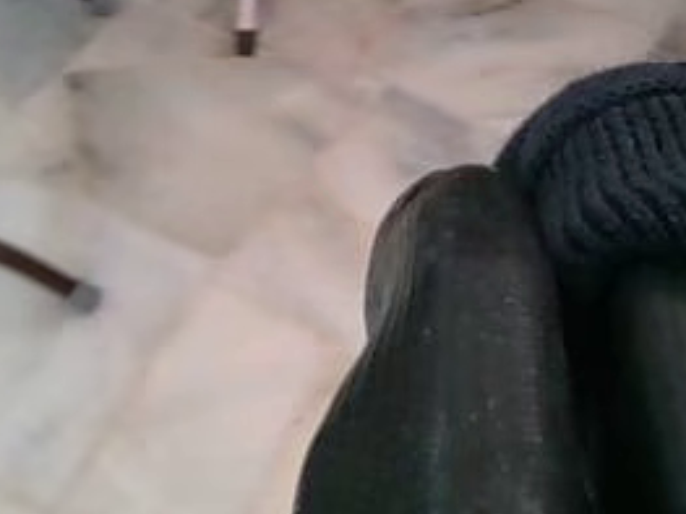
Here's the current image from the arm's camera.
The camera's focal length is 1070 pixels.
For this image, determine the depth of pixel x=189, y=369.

101.0 centimeters

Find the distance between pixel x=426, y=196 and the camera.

8.2 centimeters

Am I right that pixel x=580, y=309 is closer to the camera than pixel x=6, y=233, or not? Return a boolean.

true

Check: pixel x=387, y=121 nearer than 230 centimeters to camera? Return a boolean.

true

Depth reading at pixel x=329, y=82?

128.5 centimeters

